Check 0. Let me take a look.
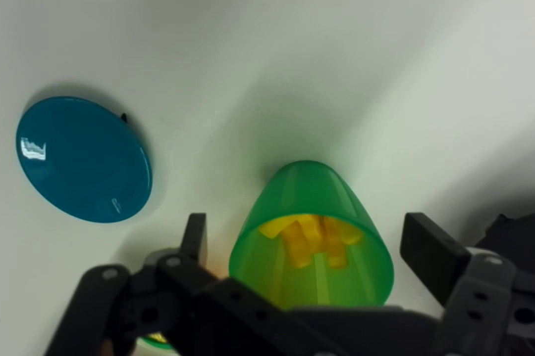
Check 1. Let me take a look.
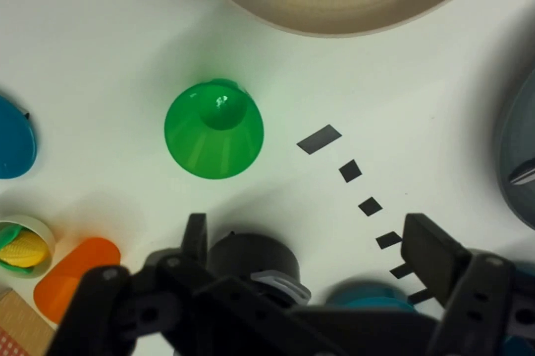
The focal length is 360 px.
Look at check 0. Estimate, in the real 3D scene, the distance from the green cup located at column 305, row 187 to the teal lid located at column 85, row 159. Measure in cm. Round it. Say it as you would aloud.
Fifteen centimetres
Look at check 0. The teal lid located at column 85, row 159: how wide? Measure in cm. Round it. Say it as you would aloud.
Ten centimetres
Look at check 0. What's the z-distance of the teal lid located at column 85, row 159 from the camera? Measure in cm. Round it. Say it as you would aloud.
Twenty-five centimetres
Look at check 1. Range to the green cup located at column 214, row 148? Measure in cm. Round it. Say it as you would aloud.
Thirty-one centimetres
